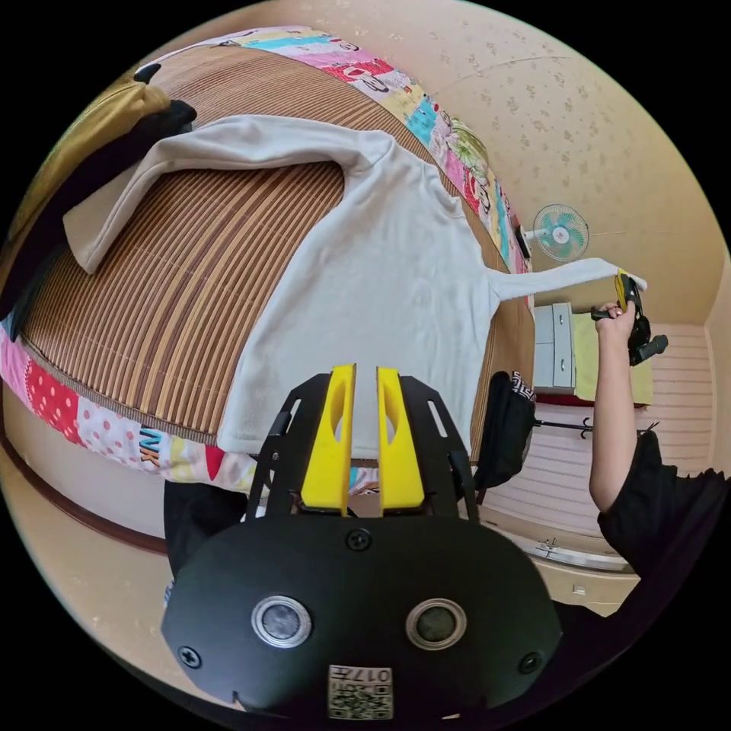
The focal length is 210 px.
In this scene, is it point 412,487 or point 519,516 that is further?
point 519,516

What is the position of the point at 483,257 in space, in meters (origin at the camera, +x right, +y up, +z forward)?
(0.325, 0.329, 0.510)

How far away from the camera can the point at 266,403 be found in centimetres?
17.6

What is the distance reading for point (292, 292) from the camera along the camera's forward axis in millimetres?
189

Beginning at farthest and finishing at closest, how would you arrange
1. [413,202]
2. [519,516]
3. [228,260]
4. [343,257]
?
[519,516] > [413,202] > [343,257] > [228,260]

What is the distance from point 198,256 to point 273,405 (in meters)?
0.155

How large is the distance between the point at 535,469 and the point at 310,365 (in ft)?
7.673

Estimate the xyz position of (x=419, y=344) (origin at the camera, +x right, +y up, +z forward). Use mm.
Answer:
(76, 43, 318)

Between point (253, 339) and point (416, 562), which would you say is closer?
point (416, 562)

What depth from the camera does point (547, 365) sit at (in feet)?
4.591

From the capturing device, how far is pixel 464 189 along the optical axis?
1.638ft

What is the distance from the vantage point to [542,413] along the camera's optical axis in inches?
63.13

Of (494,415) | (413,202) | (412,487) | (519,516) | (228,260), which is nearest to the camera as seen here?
(412,487)

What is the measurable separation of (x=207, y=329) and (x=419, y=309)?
0.920ft

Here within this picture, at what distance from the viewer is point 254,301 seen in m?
0.175

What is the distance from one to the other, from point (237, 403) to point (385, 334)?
0.634ft

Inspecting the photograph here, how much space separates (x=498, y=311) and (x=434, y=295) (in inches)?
14.33

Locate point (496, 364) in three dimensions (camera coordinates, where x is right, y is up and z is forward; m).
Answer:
(0.358, 0.025, 0.545)

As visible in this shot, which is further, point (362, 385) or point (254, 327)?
point (362, 385)

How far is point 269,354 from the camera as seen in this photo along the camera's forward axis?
0.181m

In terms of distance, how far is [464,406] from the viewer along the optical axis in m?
0.413

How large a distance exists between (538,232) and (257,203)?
136.2cm

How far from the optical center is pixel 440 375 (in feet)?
1.161
